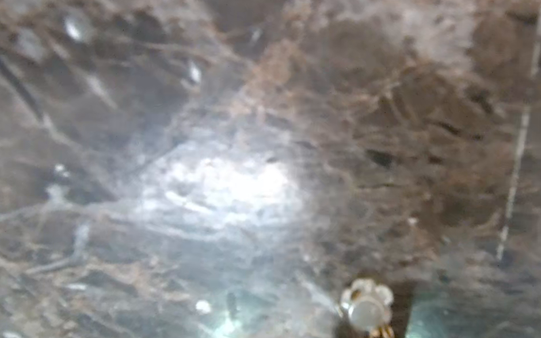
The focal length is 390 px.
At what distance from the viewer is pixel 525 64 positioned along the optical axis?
2.14 inches

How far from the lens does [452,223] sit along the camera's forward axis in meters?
0.072

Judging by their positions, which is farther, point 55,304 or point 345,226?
point 55,304

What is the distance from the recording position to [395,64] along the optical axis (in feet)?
0.201

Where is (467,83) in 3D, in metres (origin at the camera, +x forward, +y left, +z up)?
(0.059, -0.033, 0.013)

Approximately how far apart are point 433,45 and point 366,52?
0.036 feet

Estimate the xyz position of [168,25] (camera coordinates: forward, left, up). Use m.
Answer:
(0.071, 0.016, 0.023)

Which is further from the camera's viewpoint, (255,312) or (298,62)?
(255,312)

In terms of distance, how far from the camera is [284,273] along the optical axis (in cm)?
9.1

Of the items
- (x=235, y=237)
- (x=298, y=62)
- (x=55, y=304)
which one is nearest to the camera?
(x=298, y=62)

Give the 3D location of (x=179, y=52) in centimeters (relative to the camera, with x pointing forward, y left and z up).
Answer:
(7.3, 1.5, 1.9)

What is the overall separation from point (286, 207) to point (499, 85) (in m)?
0.047

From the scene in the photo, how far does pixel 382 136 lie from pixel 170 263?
2.31 inches

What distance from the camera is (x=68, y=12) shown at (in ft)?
0.249

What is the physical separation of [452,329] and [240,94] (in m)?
0.069

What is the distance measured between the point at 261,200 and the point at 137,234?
32 mm

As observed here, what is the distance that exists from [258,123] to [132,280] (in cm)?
5.4

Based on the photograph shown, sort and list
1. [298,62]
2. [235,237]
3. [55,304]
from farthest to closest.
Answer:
[55,304] → [235,237] → [298,62]

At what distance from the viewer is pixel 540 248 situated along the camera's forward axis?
0.226 feet

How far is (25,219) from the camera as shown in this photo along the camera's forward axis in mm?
105

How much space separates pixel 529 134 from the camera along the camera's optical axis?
2.33 inches

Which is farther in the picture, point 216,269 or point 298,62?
point 216,269

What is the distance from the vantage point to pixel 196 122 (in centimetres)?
7.9
